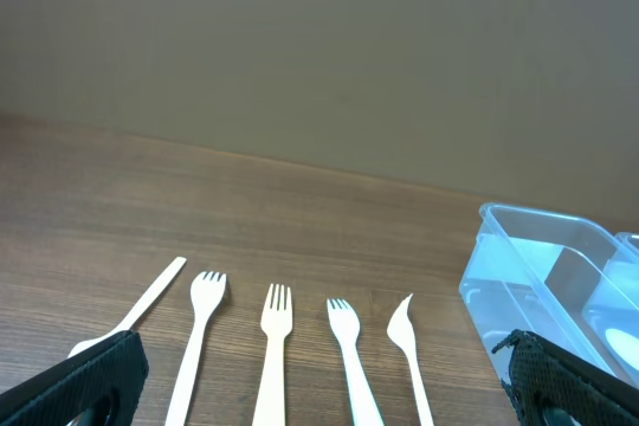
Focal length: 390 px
Tool tip moves 8 centimeters along its heading. Still short of the narrow handle near (270, 406) afterwards?
(A) Yes (B) No
Answer: A
Tool tip moves 30 centimeters along its heading. Still short of the white spoon near (632, 349) afterwards?
(A) No (B) Yes
Answer: A
Right or left: which way to slide the gripper toward the white spoon near (632, 349)?
(A) left (B) right
Answer: B
